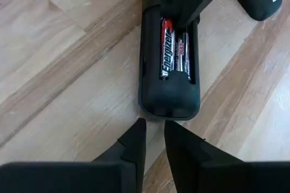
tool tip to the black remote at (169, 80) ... 3 centimetres.
